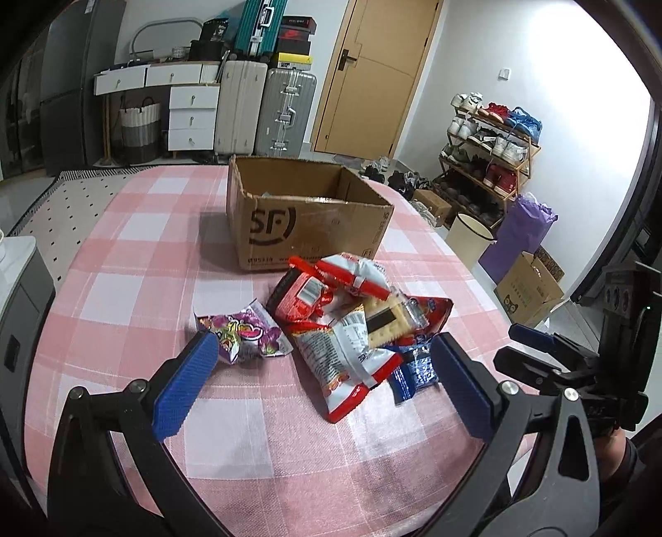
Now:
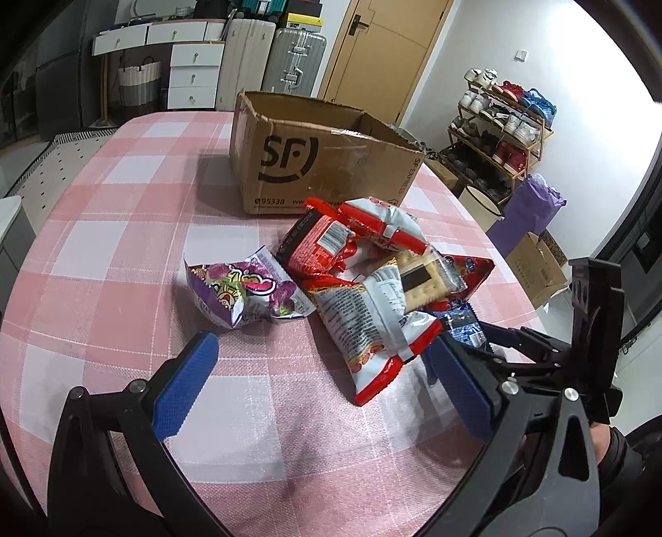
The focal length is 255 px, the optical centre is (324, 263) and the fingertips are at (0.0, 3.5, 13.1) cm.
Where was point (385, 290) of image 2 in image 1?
[348, 333]
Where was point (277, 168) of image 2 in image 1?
[264, 234]
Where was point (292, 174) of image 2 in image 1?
[277, 237]
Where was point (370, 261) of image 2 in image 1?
[346, 306]
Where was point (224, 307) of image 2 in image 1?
[225, 349]
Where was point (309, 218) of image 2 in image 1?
[290, 276]
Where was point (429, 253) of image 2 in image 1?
[395, 297]
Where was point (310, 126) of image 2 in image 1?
[288, 198]
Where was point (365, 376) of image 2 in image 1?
[336, 400]
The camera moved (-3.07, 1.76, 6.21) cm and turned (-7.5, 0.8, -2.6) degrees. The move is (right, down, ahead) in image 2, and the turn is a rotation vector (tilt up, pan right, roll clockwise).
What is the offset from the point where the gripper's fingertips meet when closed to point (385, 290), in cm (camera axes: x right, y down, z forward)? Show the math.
In image 1: (348, 333)
Lens distortion: small
With the camera's turn undone = (348, 333) rotated by (7.5, -0.8, 2.6) degrees = (341, 299)
Parallax in x = 341 - 385 = -44 px
Pixels from centre = 341 - 324 = 17 px
Depth = (focal length * move right - pixels from centre * move ahead) / parallax = (255 * (-3.07) - 17 * 6.21) / (-44) = (-782.85 - 105.57) / (-44) = -888.42 / (-44) = 20.2 cm
Right of the camera = (x - centre x) * depth / focal length = (385 - 324) * 20.2 / 255 = 4.8 cm
Down from the camera = (y - centre y) * depth / focal length = (290 - 263) * 20.2 / 255 = 2.1 cm
From the fingertips = (right, down, depth) - fingertips = (4.8, 2.1, 20.2) - (0.0, 3.5, 13.1) = (4.8, -1.4, 7.1) cm
Between the fingers? no
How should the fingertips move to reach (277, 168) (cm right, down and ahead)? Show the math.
In image 1: (264, 234)
Lens distortion: too large to triangulate
Depth by eye ~ 27.0 cm
Right of the camera ~ -5.3 cm
Down from the camera ~ -10.7 cm
From the fingertips = (right, down, depth) - fingertips = (-5.3, -10.7, 27.0) - (0.0, 3.5, 13.1) = (-5.3, -14.2, 13.9) cm
Between the fingers? no
